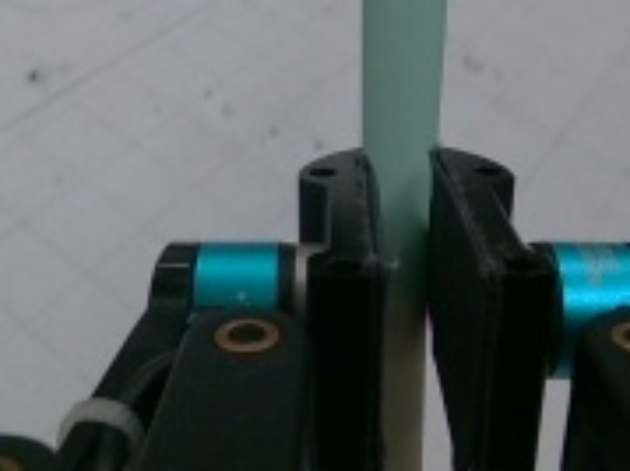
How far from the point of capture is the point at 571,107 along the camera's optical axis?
0.858 ft

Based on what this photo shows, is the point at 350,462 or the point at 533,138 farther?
the point at 533,138

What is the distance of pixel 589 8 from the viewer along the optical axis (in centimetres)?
30.4

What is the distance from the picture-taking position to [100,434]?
0.212 ft

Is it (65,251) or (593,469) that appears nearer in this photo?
(593,469)

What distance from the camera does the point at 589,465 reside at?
2.90 inches

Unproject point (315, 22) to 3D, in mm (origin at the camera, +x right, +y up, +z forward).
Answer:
(0, 77, 271)

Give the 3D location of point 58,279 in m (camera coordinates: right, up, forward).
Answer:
(-0.063, -0.011, 0.190)

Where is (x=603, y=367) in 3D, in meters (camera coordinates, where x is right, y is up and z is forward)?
(0.026, -0.012, 0.069)

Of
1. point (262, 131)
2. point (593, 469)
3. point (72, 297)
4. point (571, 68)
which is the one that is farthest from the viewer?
point (571, 68)

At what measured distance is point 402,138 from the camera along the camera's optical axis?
0.312ft

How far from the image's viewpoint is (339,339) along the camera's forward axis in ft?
0.26

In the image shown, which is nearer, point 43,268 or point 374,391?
point 374,391

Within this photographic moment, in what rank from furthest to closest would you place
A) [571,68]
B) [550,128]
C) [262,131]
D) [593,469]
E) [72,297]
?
1. [571,68]
2. [550,128]
3. [262,131]
4. [72,297]
5. [593,469]

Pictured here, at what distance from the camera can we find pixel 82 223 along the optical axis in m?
0.20

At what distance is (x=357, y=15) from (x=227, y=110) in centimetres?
7.3

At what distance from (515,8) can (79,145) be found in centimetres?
17.8

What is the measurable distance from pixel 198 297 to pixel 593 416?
4.1cm

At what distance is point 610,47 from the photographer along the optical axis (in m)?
0.29

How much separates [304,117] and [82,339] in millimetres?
98

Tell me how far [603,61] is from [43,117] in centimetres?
19.9

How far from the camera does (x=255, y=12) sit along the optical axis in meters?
0.27
